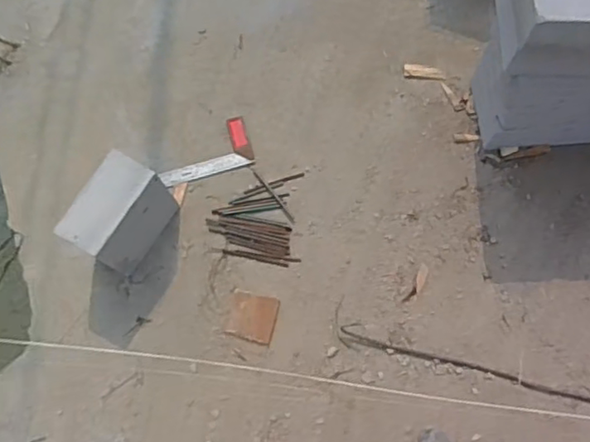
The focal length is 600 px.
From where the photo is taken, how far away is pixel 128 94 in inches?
61.29

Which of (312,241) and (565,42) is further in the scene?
(312,241)

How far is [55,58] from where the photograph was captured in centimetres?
159.3

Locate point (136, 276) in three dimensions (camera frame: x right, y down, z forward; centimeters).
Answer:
(-35.3, 12.4, 142.1)

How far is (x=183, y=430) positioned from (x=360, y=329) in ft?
1.391

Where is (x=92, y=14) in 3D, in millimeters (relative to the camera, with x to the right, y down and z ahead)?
(-528, -548, 1626)

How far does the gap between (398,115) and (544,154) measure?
379 millimetres

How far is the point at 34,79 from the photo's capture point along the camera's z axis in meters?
1.570

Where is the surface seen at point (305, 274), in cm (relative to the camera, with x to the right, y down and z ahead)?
(2.8, 12.1, 139.1)

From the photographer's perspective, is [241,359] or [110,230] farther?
[241,359]

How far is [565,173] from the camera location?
1.418 m

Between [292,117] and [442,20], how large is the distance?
0.504m

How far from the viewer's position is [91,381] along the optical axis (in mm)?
1357

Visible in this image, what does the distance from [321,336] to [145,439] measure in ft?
1.370

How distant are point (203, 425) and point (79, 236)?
0.470 m

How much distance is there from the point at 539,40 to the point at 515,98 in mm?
235

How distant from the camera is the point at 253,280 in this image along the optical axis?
139.7 centimetres

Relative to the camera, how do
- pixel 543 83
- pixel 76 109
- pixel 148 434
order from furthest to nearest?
pixel 76 109 → pixel 148 434 → pixel 543 83

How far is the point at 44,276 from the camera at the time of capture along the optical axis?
1.392 meters

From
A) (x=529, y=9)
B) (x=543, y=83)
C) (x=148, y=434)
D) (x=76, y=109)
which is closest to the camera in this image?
(x=529, y=9)

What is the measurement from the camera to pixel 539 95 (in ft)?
4.020

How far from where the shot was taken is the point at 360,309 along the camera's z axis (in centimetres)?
136.5

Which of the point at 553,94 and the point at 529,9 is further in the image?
the point at 553,94
